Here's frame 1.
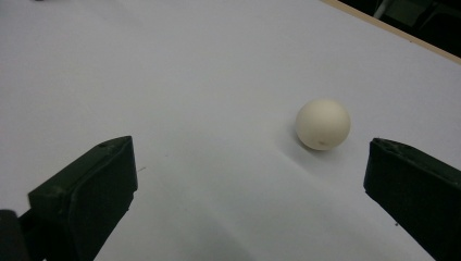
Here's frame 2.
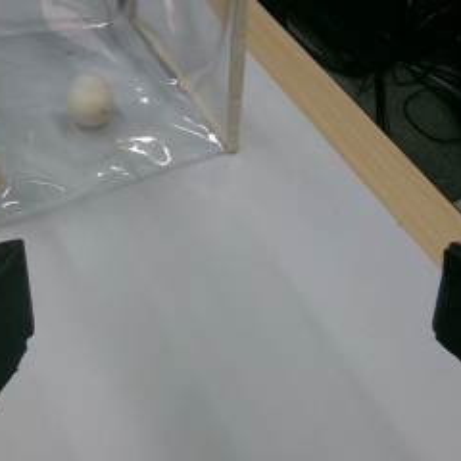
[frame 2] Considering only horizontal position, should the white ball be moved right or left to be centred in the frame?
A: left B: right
B

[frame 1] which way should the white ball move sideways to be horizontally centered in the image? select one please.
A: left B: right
A

